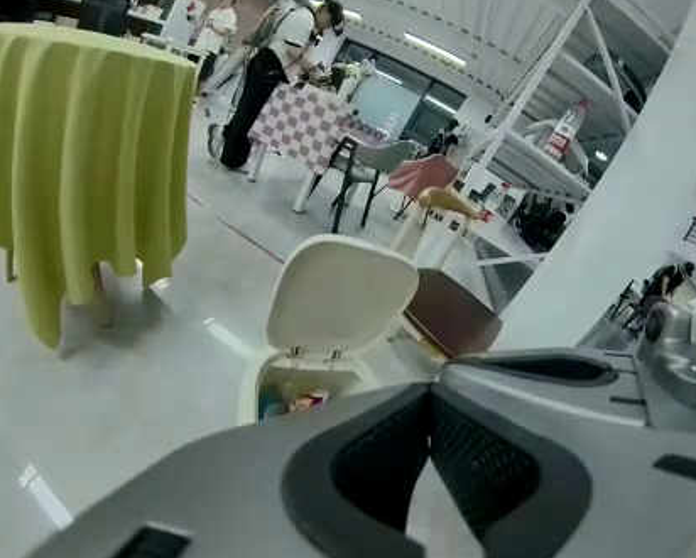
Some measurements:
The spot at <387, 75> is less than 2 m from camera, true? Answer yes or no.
no
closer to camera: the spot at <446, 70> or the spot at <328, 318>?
spot at <328, 318>
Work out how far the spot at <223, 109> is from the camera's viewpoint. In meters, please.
3.58
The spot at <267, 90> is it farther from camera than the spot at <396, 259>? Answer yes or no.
yes
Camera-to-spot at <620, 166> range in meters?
0.54
